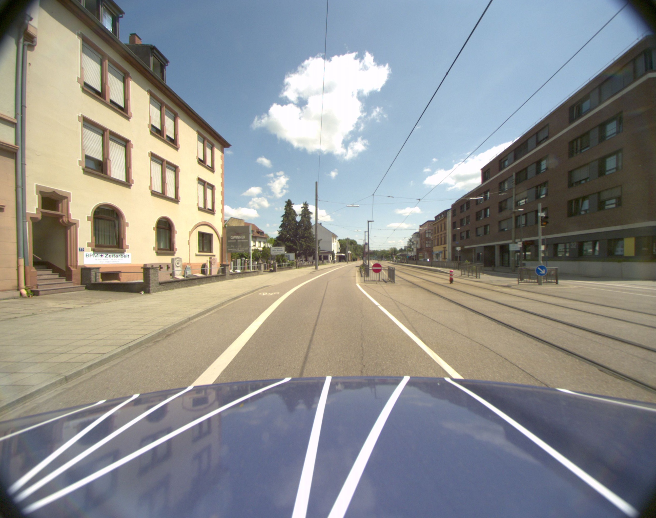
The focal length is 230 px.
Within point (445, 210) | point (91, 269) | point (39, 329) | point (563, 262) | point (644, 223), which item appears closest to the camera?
point (39, 329)

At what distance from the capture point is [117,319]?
6.13 metres

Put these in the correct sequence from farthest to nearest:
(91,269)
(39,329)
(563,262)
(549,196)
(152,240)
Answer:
(549,196), (563,262), (152,240), (91,269), (39,329)

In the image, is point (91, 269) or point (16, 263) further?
point (91, 269)

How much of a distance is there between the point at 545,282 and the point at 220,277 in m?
19.5

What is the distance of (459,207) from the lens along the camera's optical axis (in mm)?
50676

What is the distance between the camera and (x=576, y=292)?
10711mm

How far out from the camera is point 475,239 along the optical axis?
43.1 meters

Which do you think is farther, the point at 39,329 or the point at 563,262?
the point at 563,262

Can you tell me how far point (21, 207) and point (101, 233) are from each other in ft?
10.5

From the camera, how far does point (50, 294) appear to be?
8.17m

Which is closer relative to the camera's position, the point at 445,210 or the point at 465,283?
the point at 465,283

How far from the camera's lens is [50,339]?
184 inches

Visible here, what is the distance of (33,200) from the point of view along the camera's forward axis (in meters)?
7.95

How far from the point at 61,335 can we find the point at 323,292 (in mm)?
8475

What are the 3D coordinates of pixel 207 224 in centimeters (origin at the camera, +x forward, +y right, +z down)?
(1744, -924, -276)

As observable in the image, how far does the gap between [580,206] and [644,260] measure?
8.08m

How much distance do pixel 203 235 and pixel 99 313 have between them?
11630mm

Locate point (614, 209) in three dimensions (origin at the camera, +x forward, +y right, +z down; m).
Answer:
(18.58, 23.05, -4.21)

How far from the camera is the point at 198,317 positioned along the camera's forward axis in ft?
21.5

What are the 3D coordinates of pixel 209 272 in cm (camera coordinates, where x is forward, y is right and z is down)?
(1457, -758, 71)

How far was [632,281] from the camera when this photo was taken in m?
15.1

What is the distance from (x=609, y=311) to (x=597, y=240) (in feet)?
65.9
